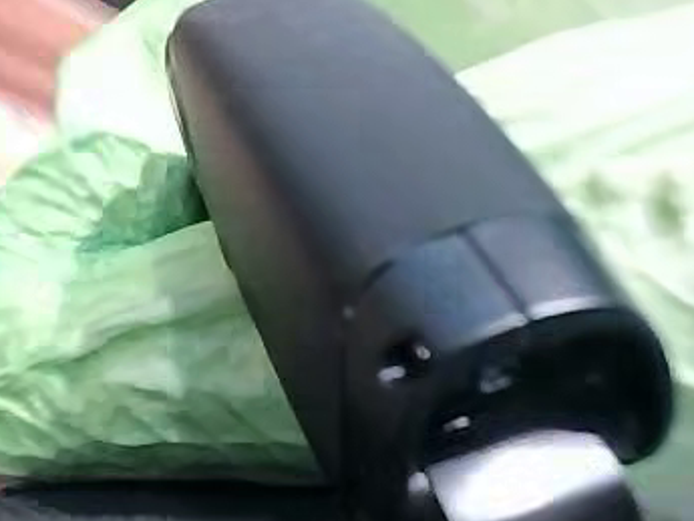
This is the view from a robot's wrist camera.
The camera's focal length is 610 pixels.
distance from camera to the spot at pixel [81, 210], in inches? ~4.2 inches.
is the spot at pixel [87, 212] behind the spot at pixel [598, 511] depth-wise Yes.
Where along the depth axis is the spot at pixel [690, 127], counting from the camera, in inches? ~4.1 inches.
